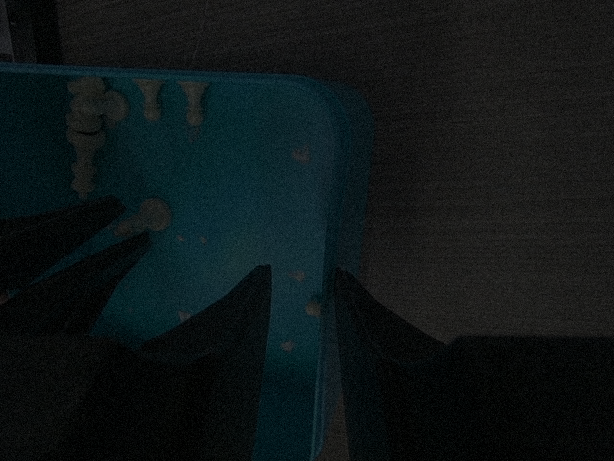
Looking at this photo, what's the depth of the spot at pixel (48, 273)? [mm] approx. 213mm
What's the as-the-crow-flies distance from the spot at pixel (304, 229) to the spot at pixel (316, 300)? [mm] approx. 42mm
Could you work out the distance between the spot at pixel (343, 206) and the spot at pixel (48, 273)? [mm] approx. 182mm
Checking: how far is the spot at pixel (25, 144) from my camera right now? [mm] approx. 202mm
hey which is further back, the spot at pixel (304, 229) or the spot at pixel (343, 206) the spot at pixel (304, 229)
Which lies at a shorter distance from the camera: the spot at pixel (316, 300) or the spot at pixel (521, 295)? the spot at pixel (521, 295)
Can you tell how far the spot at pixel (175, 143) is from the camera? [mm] approx. 207mm
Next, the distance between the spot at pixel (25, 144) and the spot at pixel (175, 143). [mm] approx. 81mm
